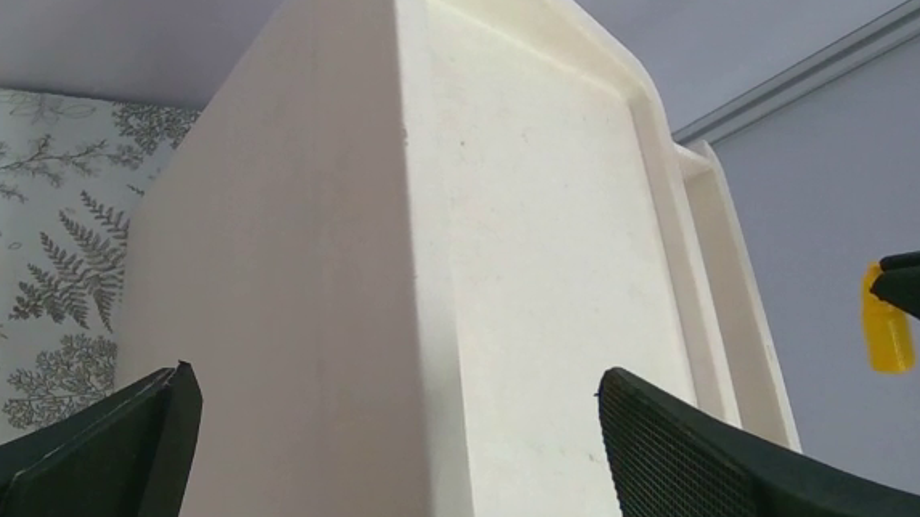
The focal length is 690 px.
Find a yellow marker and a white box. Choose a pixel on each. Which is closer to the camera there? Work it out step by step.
Yellow marker: at (885, 320), depth ≈ 35.8 cm
White box: at (437, 236), depth ≈ 18.3 cm
Compare the depths: 18.3 < 35.8
Closer to the camera: white box
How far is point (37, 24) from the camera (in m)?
0.371
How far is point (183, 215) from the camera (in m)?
0.336
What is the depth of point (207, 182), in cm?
31.5
